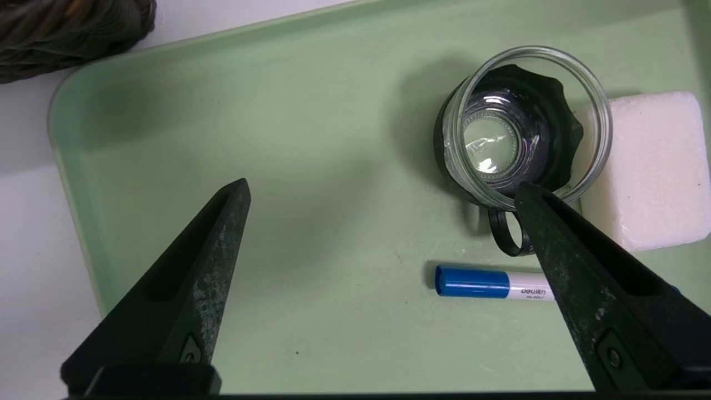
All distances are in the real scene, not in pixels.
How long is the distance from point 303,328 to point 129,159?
135 millimetres

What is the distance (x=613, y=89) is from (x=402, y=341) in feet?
0.66

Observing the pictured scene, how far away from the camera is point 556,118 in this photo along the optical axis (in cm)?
18.6

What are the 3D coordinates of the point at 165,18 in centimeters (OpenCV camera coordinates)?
(-10.7, -10.4, 20.0)

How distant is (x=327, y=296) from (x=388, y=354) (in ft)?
0.16

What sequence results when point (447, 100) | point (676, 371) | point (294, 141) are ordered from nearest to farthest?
point (676, 371), point (447, 100), point (294, 141)

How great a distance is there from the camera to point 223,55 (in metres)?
0.20

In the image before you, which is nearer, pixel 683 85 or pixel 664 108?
pixel 664 108

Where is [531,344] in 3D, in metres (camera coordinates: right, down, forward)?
(0.106, 0.085, 0.213)

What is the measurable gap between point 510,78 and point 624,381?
5.96 inches

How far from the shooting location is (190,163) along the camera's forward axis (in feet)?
0.65

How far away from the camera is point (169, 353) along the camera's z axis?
2.55 inches

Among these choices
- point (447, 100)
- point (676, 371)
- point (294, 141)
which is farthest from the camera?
point (294, 141)

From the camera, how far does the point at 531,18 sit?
0.21 metres

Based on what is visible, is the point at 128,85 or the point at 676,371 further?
the point at 128,85

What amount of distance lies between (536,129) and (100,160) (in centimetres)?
23.9

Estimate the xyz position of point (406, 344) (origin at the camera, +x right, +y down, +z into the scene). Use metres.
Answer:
(0.030, 0.082, 0.207)

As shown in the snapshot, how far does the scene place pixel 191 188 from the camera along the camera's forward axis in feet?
0.65

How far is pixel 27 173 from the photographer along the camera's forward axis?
193mm

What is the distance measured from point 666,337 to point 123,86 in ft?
0.80

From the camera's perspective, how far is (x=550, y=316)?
21.4 centimetres

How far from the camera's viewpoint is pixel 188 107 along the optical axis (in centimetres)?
19.8
